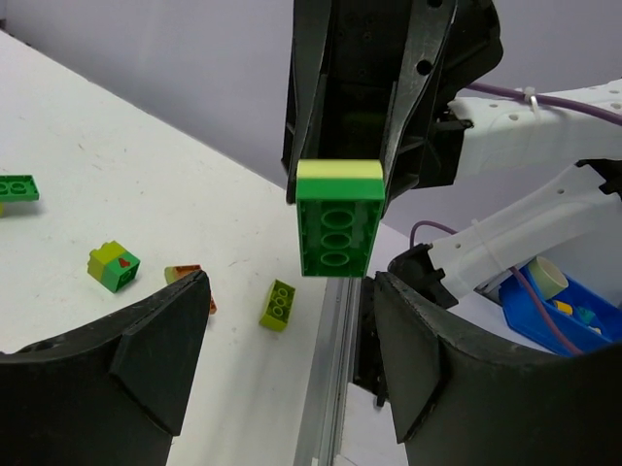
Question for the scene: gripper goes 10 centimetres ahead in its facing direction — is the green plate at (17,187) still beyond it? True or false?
True.

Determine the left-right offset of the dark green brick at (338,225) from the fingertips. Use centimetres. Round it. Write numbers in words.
Two centimetres to the right.

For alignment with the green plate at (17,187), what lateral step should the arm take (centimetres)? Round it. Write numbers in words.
Thirty-one centimetres to the left.

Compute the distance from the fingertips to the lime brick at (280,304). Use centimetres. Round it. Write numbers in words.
Thirty-five centimetres.

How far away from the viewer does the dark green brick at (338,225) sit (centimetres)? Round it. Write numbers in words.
Fifteen centimetres.

